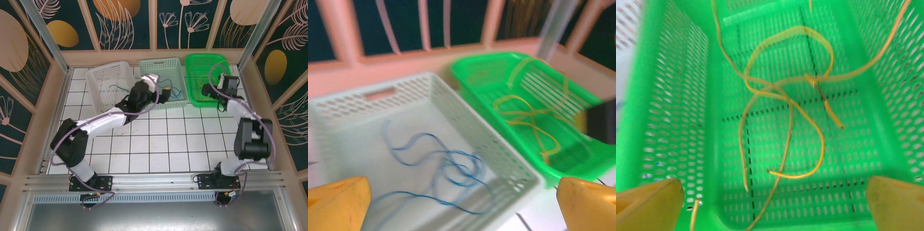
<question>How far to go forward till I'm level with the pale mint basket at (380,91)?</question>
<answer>The pale mint basket at (380,91) is 0.312 meters ahead.</answer>
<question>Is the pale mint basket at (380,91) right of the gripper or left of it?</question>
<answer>Should be left.</answer>
